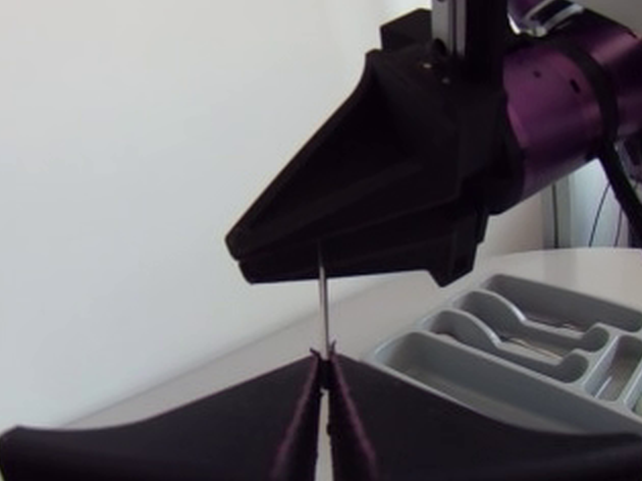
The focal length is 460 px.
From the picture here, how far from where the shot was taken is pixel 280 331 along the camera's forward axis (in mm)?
769

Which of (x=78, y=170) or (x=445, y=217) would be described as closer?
(x=445, y=217)

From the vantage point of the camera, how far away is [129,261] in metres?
0.633

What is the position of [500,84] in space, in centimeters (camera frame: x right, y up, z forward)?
(5.3, 4.7, 12.5)

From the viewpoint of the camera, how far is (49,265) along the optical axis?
56.6 cm

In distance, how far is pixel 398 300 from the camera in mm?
790

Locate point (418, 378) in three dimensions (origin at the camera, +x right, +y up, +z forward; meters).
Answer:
(0.123, -0.174, 0.557)

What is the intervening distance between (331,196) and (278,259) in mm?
28

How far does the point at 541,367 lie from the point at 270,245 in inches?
18.19

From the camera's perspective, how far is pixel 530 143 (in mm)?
145

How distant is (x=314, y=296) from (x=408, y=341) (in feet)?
0.950

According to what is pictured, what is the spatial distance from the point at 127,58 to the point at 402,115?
1.929 feet

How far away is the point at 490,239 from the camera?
1.081 m

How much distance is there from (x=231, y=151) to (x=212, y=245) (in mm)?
148

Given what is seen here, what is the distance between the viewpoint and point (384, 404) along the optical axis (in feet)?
0.223

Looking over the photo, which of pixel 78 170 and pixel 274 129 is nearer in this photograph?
pixel 78 170

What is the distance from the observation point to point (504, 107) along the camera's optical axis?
13.6cm

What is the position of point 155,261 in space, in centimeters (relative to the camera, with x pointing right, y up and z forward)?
(-24.4, -3.2, 65.4)

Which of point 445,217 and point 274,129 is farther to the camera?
point 274,129

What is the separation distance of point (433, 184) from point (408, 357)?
463 mm

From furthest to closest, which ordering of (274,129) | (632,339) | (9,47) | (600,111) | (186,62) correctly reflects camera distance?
1. (274,129)
2. (186,62)
3. (9,47)
4. (632,339)
5. (600,111)

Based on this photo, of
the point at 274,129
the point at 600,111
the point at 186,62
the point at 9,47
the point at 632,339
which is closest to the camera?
the point at 600,111

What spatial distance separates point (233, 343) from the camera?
74.1cm
